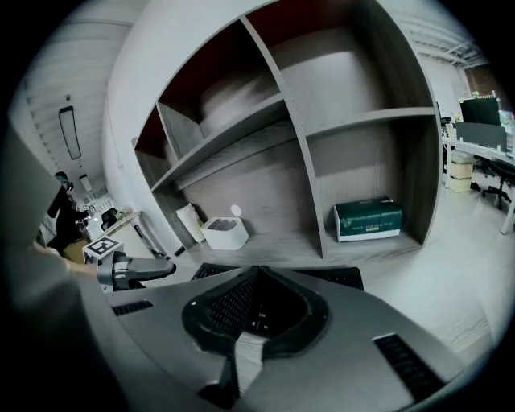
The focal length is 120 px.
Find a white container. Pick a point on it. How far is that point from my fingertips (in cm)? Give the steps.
Where the fingertips would meet: pixel (251, 263), depth ≈ 10.7 cm
White container: pixel (226, 233), depth ≈ 41.0 cm
Forward = object depth - fingertip depth = 41.0 - 10.7 = 30.3 cm
Right of the fingertips ≈ -10.7 cm
Down from the fingertips ≈ 4.4 cm
Total distance = sqrt(forward^2 + right^2 + down^2) = sqrt(30.3^2 + (-10.7)^2 + 4.4^2) = 32.4 cm
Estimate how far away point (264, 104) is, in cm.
16.0
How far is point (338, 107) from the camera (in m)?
0.20
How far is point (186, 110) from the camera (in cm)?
30.9
